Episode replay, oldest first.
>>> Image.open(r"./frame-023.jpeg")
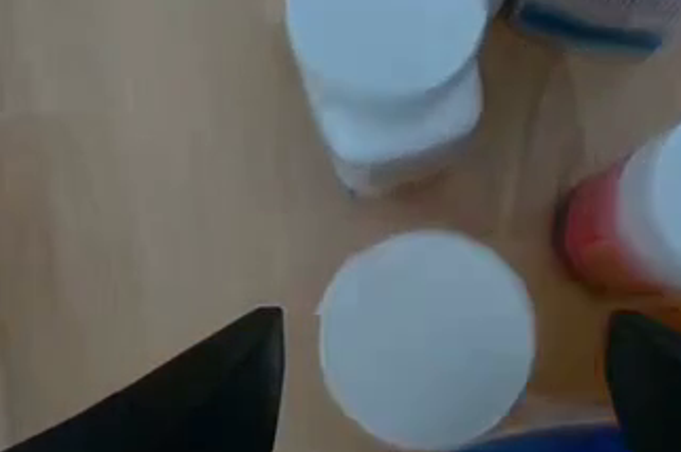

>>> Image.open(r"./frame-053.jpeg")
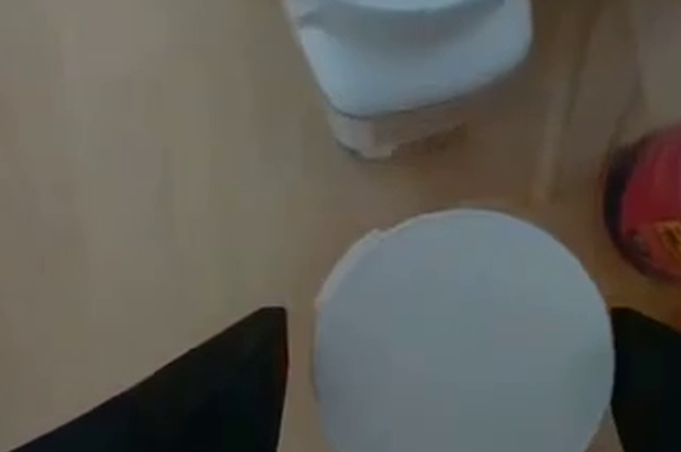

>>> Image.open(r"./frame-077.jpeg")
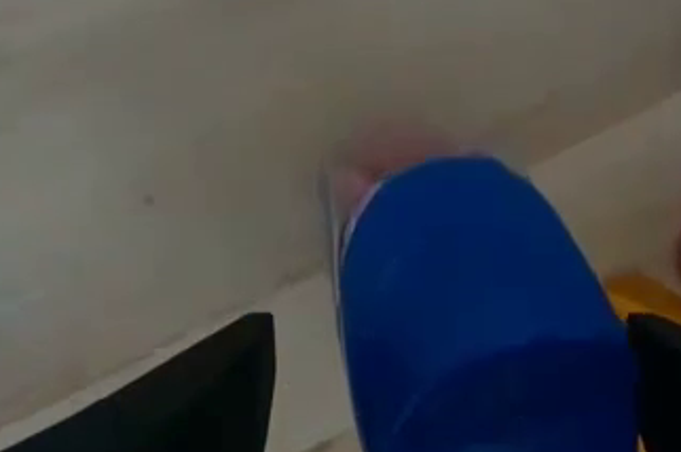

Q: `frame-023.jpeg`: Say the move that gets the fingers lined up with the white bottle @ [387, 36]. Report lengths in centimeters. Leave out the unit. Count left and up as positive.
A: +1.2, +4.5
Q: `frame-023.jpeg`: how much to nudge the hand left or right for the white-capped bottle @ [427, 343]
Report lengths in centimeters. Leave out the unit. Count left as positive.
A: +0.4
